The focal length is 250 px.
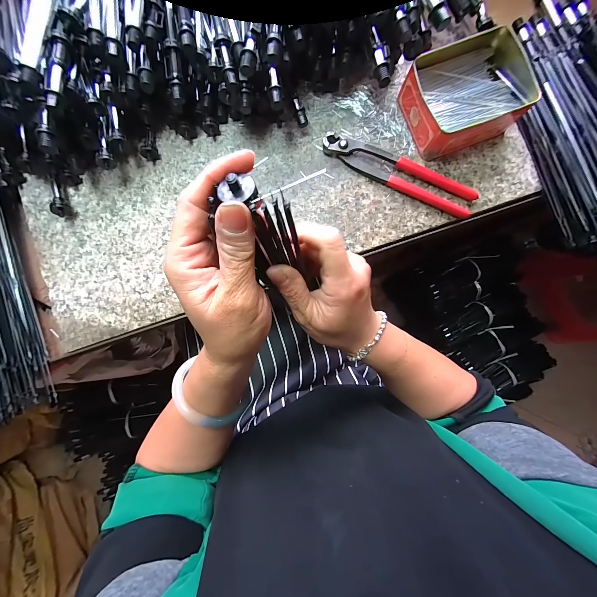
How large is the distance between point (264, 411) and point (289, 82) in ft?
1.37

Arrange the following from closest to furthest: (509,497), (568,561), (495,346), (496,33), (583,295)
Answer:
1. (568,561)
2. (509,497)
3. (496,33)
4. (495,346)
5. (583,295)

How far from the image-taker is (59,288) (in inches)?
12.63

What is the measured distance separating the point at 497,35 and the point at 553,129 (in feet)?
0.41

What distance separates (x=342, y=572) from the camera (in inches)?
6.24

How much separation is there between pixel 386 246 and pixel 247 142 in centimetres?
22.3

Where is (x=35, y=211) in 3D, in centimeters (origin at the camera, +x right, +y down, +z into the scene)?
(-33.9, -11.3, 32.7)

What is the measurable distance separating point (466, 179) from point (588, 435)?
1538 millimetres

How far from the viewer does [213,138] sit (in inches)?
12.91

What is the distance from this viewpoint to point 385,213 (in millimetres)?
318

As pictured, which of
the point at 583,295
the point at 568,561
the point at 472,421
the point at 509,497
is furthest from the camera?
the point at 583,295

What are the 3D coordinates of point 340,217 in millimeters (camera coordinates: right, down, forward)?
(53, -102, 319)

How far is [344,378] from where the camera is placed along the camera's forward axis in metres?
0.41

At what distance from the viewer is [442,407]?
0.26 m

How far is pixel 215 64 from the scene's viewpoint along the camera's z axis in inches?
10.58

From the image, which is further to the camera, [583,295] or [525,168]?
[583,295]

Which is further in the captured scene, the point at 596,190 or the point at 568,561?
the point at 596,190

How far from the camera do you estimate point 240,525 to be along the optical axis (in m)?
0.18

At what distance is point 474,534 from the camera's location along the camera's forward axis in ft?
0.52

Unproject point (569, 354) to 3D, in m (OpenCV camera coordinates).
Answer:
(1.240, 0.258, 1.162)

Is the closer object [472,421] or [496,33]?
[472,421]

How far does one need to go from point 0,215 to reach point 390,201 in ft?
1.61

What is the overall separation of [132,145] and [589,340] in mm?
1684
